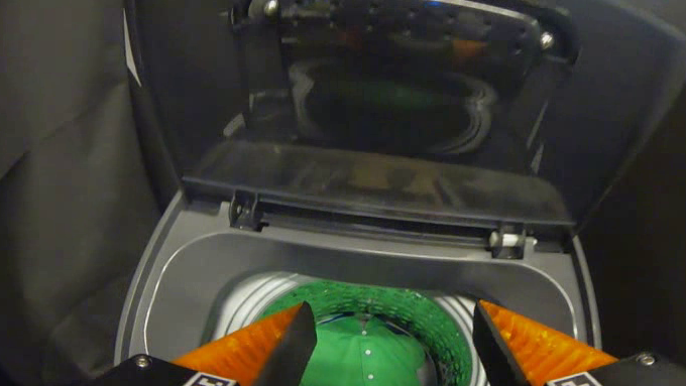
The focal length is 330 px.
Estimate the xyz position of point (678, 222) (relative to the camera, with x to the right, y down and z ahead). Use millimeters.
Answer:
(287, 37, 174)

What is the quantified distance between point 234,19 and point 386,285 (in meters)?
0.289

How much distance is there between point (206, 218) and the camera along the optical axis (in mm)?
276

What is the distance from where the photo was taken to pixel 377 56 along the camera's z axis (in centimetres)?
17.6

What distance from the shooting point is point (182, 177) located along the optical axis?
0.893ft

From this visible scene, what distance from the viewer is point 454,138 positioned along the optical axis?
8.28 inches

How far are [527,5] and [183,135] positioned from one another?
0.260 metres

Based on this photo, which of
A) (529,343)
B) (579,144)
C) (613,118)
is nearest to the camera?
(529,343)

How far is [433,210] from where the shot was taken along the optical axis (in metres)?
0.262

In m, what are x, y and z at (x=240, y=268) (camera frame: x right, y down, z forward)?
(-0.100, 0.082, 0.299)

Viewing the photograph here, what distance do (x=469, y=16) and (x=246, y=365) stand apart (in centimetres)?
20.9

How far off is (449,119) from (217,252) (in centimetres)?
22.8

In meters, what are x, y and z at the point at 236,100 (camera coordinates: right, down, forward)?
(-0.077, -0.072, 0.215)

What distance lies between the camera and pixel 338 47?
17.6cm

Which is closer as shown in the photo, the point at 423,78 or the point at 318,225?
the point at 423,78

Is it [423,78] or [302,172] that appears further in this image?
[302,172]

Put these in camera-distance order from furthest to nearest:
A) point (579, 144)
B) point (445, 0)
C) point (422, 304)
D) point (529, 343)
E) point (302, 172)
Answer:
point (422, 304) → point (302, 172) → point (579, 144) → point (445, 0) → point (529, 343)

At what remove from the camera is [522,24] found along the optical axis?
5.43 inches

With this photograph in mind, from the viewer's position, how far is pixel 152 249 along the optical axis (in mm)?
240

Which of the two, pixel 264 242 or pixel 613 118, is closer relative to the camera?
pixel 613 118

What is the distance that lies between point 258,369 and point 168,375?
33mm

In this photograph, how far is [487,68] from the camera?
0.167 metres

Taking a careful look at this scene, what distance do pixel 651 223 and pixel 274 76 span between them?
346mm
